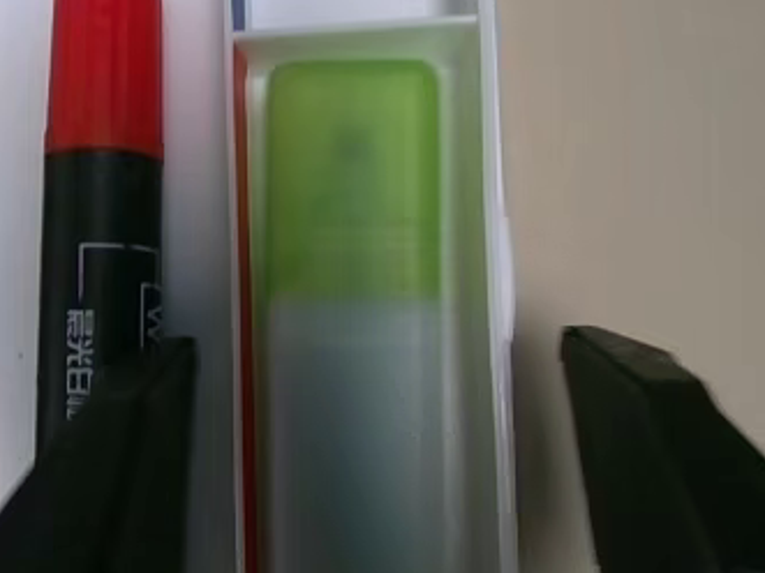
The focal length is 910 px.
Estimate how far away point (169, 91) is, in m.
0.14
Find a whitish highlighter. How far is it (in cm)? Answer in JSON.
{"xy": [352, 352], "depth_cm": 12.9}
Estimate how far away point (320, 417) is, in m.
0.13
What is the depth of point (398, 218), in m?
0.13
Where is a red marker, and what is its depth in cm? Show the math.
Pixel: (102, 98)
Edges: (45, 200), (160, 203)
Span in the image = sqrt((160 - 45)^2 + (203 - 200)^2) = 115 px
Real span ≈ 1.7 cm
Depth = focal length * real span / span in the image = 910 * 1.7 / 115 = 13.5 cm
